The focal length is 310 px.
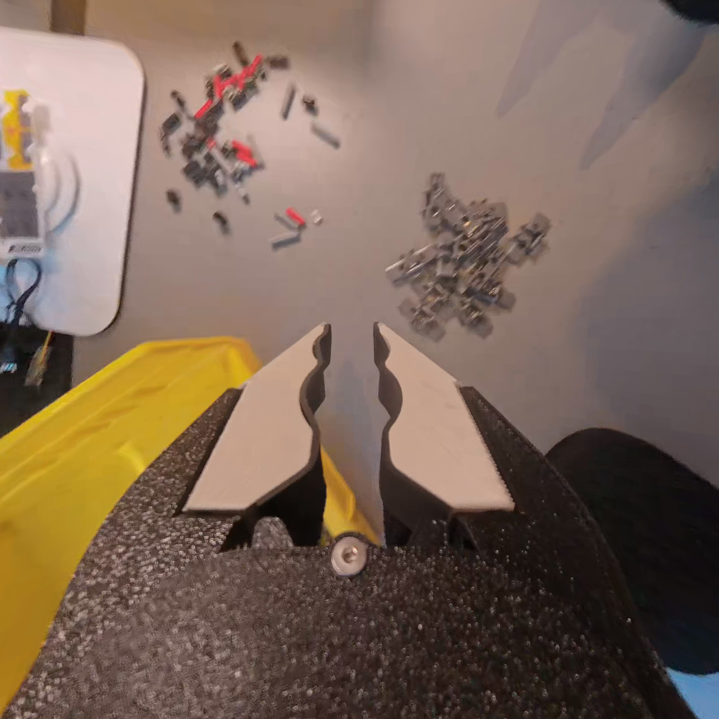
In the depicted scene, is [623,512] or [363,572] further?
[623,512]

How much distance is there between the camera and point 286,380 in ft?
0.323

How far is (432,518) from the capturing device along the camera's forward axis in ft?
0.218

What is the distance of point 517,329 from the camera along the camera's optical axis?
23.2 centimetres

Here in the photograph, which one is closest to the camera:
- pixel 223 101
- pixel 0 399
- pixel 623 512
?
pixel 623 512

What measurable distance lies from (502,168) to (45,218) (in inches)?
13.85

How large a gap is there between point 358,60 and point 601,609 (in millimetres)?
317

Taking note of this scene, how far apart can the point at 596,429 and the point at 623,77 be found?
0.247 meters

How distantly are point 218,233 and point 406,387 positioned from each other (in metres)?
0.221

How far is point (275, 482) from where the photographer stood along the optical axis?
0.068 metres

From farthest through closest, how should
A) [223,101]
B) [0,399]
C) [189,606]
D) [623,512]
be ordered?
[0,399], [223,101], [623,512], [189,606]

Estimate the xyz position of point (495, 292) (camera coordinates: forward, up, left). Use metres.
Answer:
(0.225, 0.048, -0.098)

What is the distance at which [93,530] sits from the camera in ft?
0.869

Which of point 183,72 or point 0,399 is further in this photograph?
point 0,399

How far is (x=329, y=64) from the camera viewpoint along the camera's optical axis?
9.06 inches

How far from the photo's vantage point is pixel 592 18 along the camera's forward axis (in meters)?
0.215

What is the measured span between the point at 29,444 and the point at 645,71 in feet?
1.474

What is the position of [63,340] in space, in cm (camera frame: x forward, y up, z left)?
(25.9, 1.6, 24.6)

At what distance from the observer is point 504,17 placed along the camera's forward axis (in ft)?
0.720

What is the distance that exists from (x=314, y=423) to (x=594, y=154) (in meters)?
0.277

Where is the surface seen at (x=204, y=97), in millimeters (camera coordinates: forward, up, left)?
(238, 200, 118)

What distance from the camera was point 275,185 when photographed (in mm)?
238
